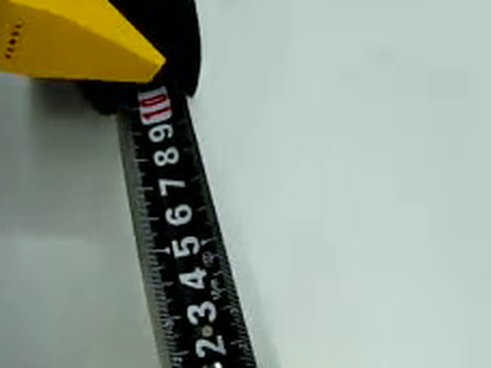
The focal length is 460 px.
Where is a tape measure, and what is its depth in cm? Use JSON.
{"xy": [201, 321], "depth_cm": 11.0}
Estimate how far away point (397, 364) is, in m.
0.128
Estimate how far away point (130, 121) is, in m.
0.139
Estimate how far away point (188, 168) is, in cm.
12.7
